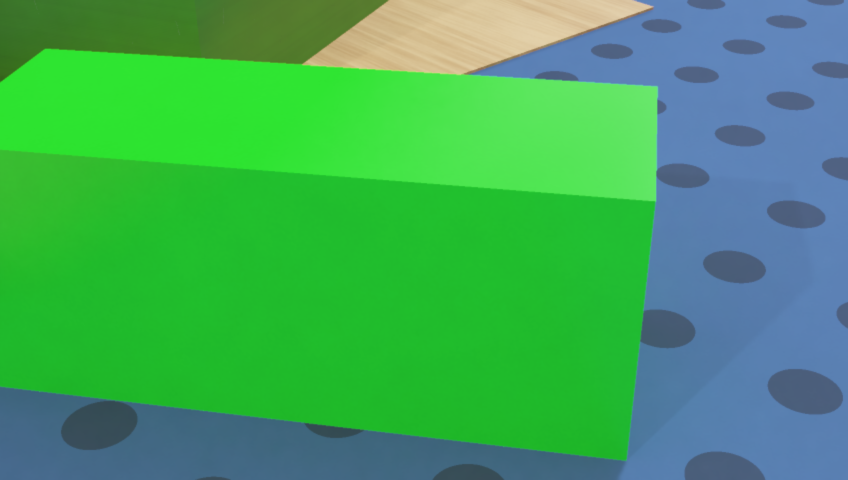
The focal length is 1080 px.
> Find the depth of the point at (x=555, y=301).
The camera sees the point at (x=555, y=301) at a depth of 20 centimetres.
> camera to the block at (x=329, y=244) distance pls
The distance between the lens and the block at (x=329, y=244) is 20 centimetres.
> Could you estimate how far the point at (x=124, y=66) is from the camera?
The range from the camera to the point at (x=124, y=66) is 24 centimetres.
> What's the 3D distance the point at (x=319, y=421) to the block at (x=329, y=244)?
Measured in 3D, the distance from the point at (x=319, y=421) to the block at (x=329, y=244) is 4 centimetres.
